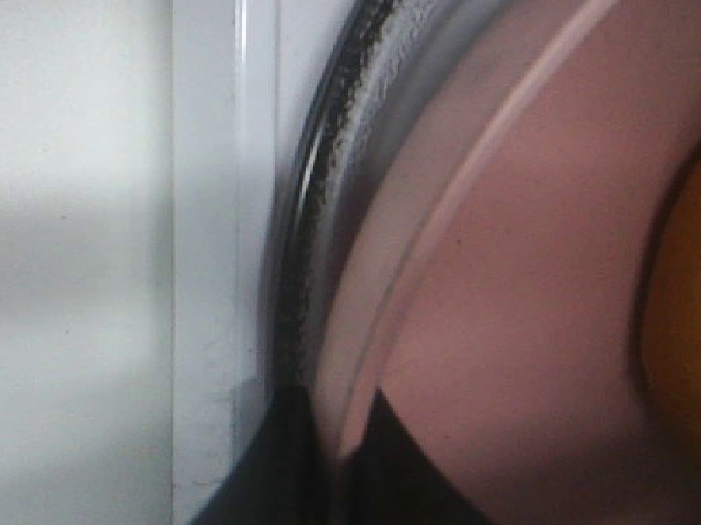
the pink plate at x=521, y=291 observed depth: 0.119 m
camera-to-surface at x=534, y=274 distance: 0.119 m
the surface at x=97, y=492 depth: 0.163 m
